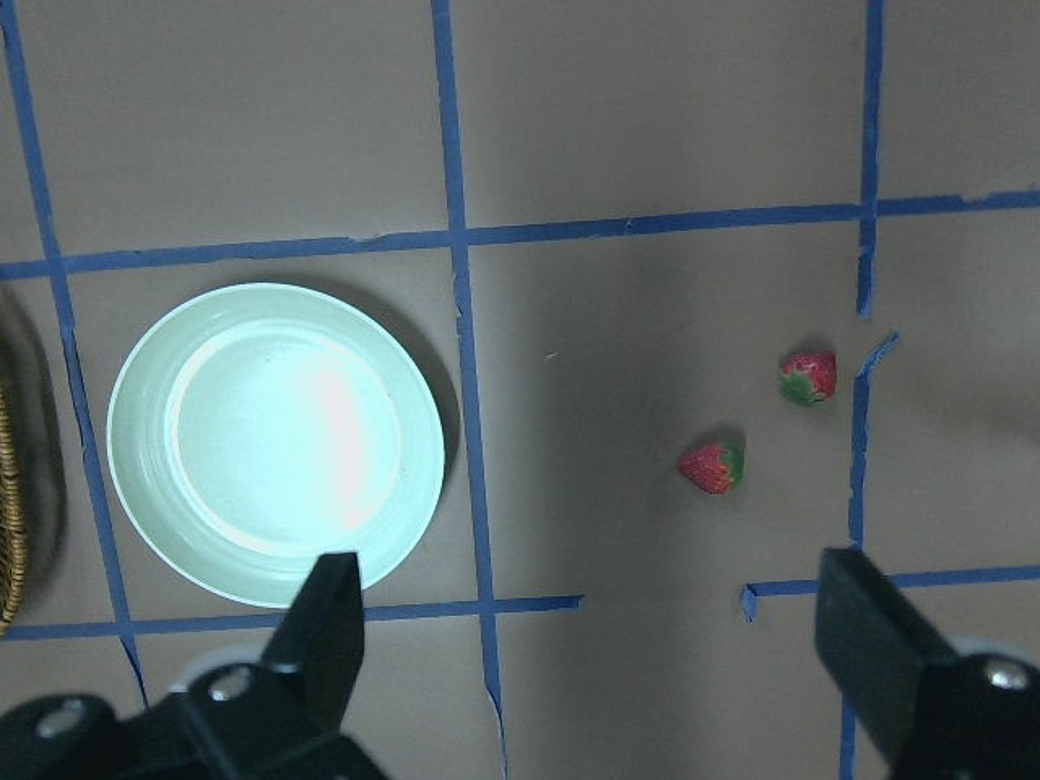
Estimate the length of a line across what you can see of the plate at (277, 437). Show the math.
True span ~ 19.5 cm
Opposite edges: (114, 480), (432, 404)
Apparent span = sqrt((432 - 114)**2 + (480 - 404)**2) = 327 px
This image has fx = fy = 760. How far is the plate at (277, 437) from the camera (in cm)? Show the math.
Depth = focal length * true span / apparent span = 760 * 19.5 / 327 = 45.3 cm
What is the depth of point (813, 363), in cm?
43.7
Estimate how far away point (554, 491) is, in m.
0.48
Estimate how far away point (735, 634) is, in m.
0.50
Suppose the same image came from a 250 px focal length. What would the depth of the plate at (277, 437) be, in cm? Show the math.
Depth = focal length * true span / apparent span = 250 * 19.5 / 327 = 14.9 cm
